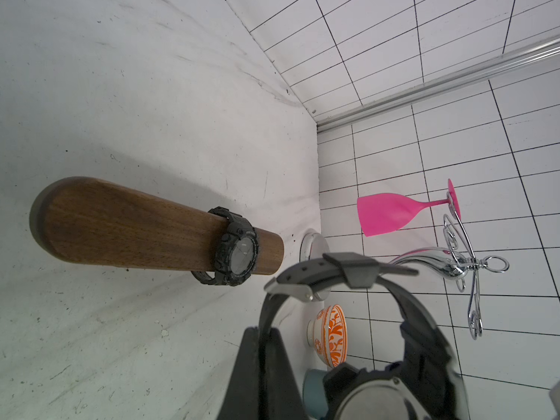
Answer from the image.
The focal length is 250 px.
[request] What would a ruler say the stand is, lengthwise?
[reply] Around 5.2 inches.
